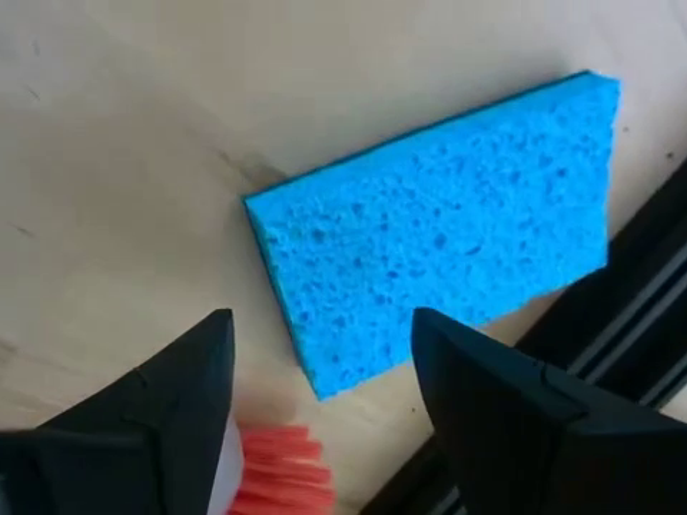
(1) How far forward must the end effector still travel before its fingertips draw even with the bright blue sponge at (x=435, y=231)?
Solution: 2.1 cm
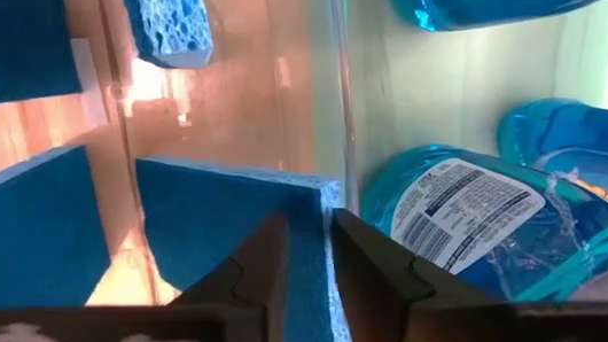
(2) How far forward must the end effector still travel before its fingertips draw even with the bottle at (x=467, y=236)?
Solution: 1.7 cm
